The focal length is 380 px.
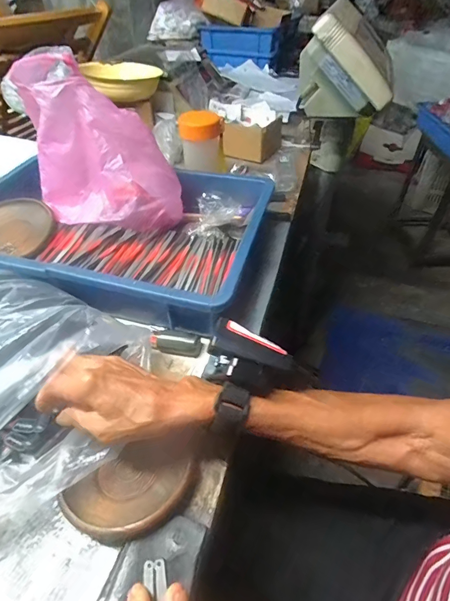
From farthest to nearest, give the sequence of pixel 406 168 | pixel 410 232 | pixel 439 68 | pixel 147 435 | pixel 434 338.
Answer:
pixel 406 168, pixel 439 68, pixel 410 232, pixel 434 338, pixel 147 435

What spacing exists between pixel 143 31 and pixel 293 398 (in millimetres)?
1516

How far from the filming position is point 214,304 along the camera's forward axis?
1.335 ft

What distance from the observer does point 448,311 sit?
149.3 centimetres

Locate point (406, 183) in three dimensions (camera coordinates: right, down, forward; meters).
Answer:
(1.052, -0.680, 2.222)

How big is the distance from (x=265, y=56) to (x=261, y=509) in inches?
57.18

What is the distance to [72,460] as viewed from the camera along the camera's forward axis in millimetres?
322

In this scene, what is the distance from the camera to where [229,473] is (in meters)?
0.467

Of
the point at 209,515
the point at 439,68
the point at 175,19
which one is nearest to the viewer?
the point at 209,515

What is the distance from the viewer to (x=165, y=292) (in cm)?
41.3

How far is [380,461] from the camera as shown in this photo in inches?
12.26

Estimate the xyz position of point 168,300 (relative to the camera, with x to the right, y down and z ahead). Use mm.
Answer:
(-61, 0, 417)

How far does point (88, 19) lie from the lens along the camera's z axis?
1106 mm

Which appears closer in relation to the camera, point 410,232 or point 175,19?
point 175,19

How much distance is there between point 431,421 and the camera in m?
0.294

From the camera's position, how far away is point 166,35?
1388 millimetres

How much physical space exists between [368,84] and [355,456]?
526 millimetres

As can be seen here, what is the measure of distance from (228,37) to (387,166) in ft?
4.089

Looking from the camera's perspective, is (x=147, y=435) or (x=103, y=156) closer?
(x=147, y=435)

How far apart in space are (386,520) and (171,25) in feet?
5.183

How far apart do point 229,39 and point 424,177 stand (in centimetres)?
136.9

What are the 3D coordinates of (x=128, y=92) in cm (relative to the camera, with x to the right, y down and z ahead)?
(-23.0, -49.4, 91.3)

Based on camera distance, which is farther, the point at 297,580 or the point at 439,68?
the point at 439,68
